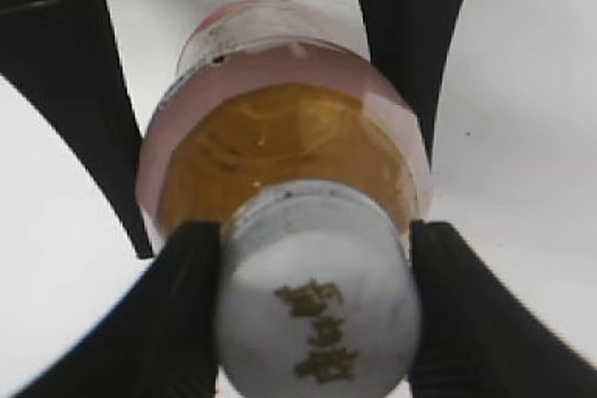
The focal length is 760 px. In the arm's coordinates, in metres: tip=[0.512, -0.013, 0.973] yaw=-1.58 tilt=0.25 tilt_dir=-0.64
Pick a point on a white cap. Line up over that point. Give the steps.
White cap: at (317, 315)
Going straight down, the gripper lands at: (317, 281)
Gap right in the picture ≈ -0.004 m
Gap up in the picture ≈ 0.004 m
Picture right, in the arm's axes = (cos(yaw), sin(yaw)) = (cos(-1.58), sin(-1.58)) = (-0.009, -1.000)
Picture up, in the arm's axes = (-sin(yaw), cos(yaw)) = (1.000, -0.009)
Move = gap right · picture right + gap up · picture up = -0.004 · (-0.009, -1.000) + 0.004 · (1.000, -0.009) = (0.004, 0.004) m
New position = tip + move = (0.512, -0.013) + (0.004, 0.004) = (0.516, -0.009) m
Distance to move = √(0.004² + 0.004²) = 0.006 m
Lined up before moving (within 0.02 m)? 0.006 < 0.02, so yes
